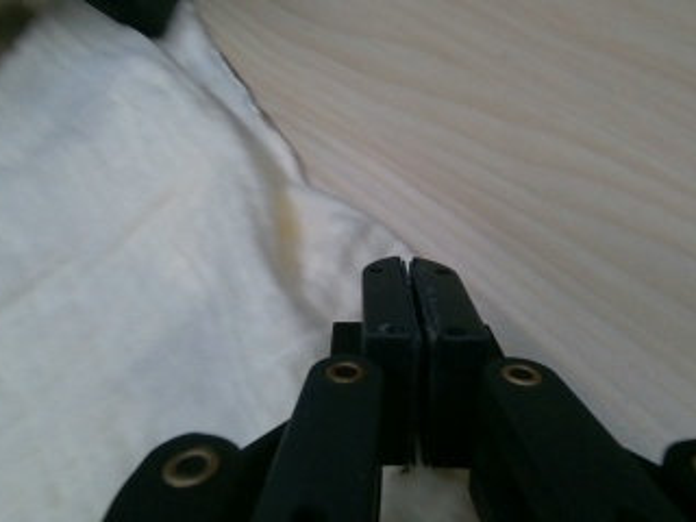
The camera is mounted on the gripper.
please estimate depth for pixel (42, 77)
21.4 cm.

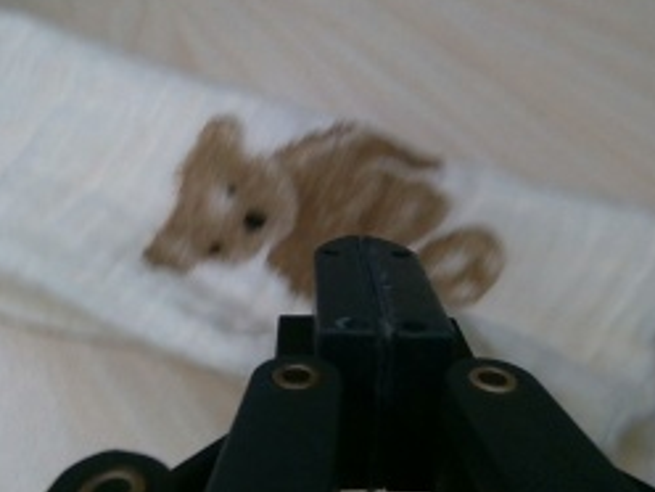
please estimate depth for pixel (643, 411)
10.0 cm.

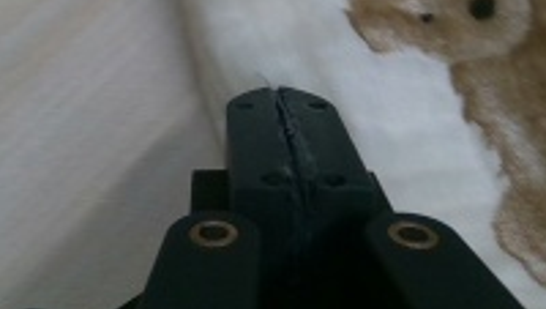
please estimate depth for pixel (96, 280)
10.8 cm.

